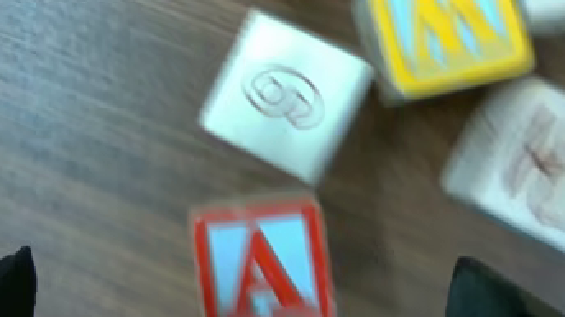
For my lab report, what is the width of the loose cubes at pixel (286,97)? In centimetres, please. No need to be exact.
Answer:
3cm.
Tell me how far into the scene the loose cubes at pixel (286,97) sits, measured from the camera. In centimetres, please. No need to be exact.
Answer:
12cm.
